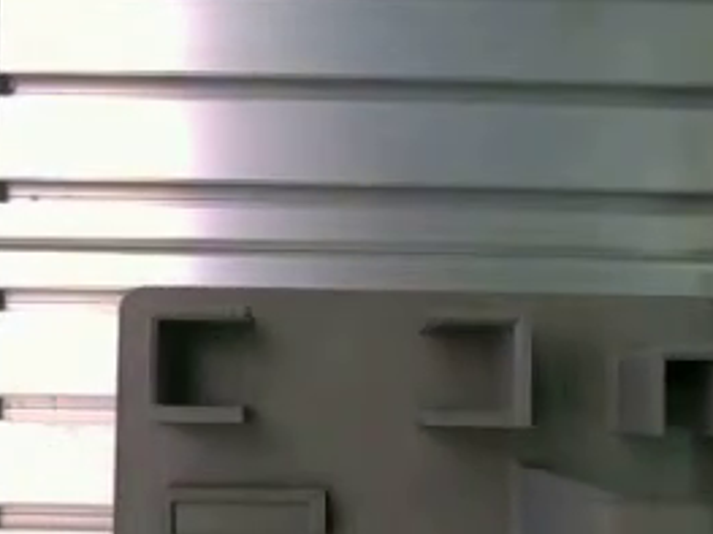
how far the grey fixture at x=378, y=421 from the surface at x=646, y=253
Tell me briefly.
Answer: Roughly 116 mm in a straight line.
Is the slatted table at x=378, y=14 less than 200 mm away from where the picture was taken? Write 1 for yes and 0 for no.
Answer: 0
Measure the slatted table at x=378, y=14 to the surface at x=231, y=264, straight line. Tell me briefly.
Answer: Approximately 107 mm.
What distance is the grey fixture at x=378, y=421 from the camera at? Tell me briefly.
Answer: Maybe 382 mm.
